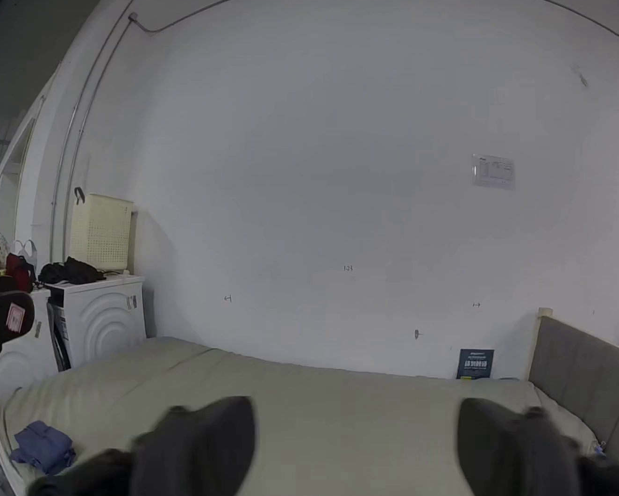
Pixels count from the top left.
depth reading for the spot at pixel [293, 155]	131.7 cm
distance from camera to the spot at pixel [267, 429]	64.9 cm
the spot at pixel [450, 377] camera range	98.3 cm
the spot at pixel [148, 237] / the spot at pixel [479, 201] distance	194.3 cm
farthest of the spot at pixel [479, 201] and the spot at pixel [150, 334]	the spot at pixel [150, 334]
the spot at pixel [586, 301] camera range	81.1 cm
the spot at pixel [148, 237] range from camera	161.4 cm
